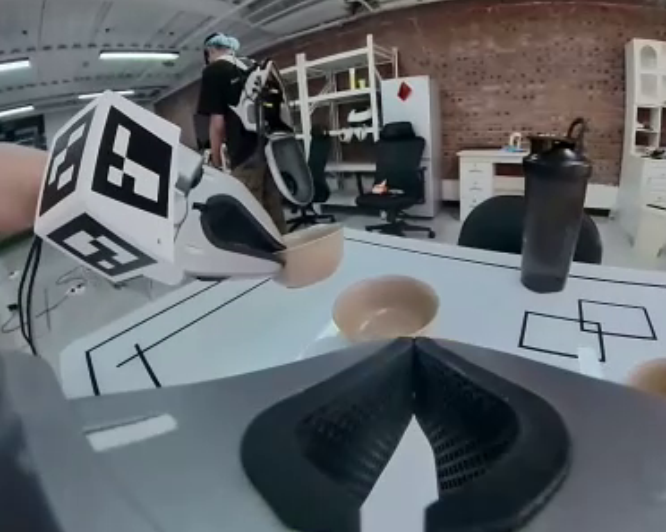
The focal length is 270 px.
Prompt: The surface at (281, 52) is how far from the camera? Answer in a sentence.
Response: The surface at (281, 52) sits 3.56 metres from the camera.

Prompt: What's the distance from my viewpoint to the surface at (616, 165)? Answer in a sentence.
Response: From the lens, the surface at (616, 165) is about 1.69 metres away.

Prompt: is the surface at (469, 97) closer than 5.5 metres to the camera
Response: Yep

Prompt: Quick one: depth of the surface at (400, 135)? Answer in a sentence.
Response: The camera sees the surface at (400, 135) at a depth of 2.34 metres.

